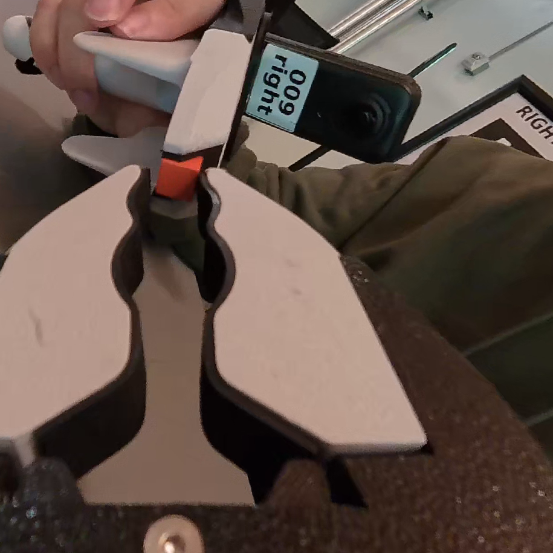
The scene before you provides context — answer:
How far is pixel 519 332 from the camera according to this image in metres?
0.388

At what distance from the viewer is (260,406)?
2.79 inches

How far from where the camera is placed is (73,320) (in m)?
0.076

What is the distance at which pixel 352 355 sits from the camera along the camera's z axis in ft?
0.262

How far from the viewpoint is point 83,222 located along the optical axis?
0.096m

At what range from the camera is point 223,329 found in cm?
8.0

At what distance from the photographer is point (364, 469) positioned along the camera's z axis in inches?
2.63

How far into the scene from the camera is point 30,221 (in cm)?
22.2
